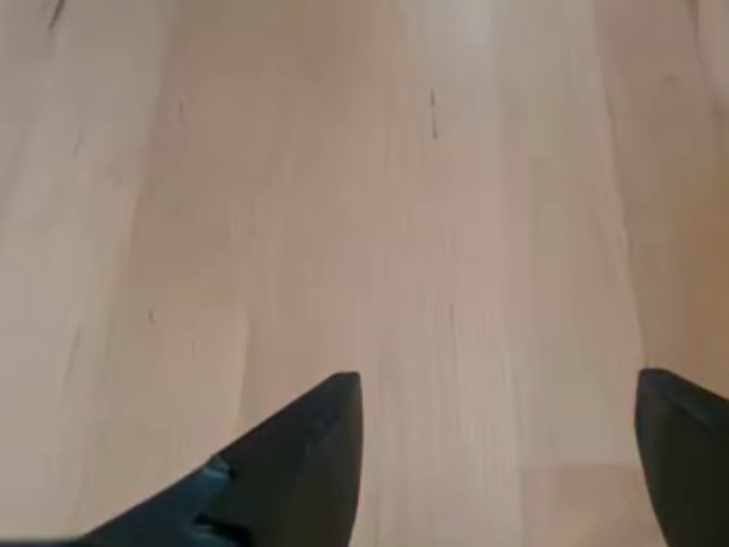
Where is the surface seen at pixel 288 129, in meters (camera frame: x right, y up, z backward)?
(-0.030, 0.058, -0.278)

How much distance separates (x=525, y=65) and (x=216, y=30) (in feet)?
0.443

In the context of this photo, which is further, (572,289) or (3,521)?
(572,289)

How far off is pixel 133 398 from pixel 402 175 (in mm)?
127

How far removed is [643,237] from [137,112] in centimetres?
20.7

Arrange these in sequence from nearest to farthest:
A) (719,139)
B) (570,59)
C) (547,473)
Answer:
(547,473), (719,139), (570,59)

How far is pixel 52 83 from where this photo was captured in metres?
0.291

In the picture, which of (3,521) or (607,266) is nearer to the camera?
(3,521)

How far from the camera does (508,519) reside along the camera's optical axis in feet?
0.683

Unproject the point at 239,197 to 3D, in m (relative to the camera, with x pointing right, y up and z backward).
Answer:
(-0.047, 0.029, -0.264)

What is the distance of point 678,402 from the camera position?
86 mm

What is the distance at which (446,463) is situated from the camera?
21.7 centimetres

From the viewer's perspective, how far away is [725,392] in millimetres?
223

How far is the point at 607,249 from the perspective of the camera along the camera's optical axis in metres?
0.250

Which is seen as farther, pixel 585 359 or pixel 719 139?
pixel 719 139

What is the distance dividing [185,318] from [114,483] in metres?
0.059

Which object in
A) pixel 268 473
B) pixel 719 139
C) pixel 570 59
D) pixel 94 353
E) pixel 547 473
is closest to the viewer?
pixel 268 473

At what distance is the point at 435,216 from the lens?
0.258 metres

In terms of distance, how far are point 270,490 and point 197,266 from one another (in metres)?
0.192

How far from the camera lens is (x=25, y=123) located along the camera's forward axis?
28.2cm

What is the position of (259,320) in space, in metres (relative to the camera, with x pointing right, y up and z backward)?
(-0.036, -0.017, -0.242)

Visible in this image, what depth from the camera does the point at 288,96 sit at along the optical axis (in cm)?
28.6

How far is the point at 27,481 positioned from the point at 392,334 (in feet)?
0.410
